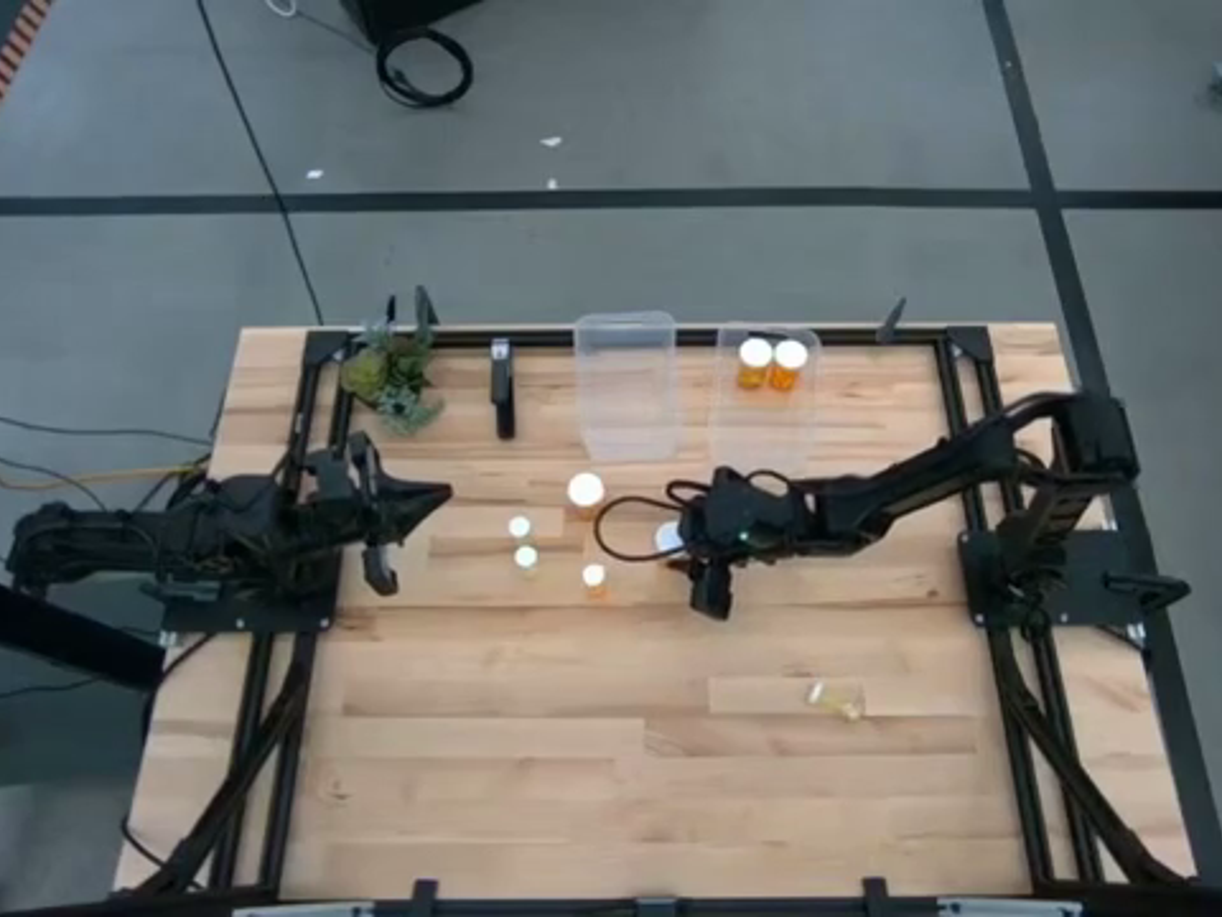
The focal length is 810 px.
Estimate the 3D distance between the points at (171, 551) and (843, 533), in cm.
69.0
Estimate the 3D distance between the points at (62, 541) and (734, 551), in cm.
72.1
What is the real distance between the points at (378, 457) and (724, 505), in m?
0.401
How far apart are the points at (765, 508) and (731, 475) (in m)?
0.164
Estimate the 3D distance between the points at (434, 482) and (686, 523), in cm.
28.0
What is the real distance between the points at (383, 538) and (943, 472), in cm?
55.9
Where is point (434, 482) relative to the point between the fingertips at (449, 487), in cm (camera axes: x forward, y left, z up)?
-0.5, 1.5, 0.6
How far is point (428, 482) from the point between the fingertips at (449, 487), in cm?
2.2
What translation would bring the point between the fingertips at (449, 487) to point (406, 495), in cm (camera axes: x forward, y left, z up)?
0.3, 4.8, -0.8
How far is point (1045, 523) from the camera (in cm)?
82.1
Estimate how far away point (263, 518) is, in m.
0.775
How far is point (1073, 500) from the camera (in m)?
0.769
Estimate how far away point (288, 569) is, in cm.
92.4
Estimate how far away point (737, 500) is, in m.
0.845
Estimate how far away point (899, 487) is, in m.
0.779
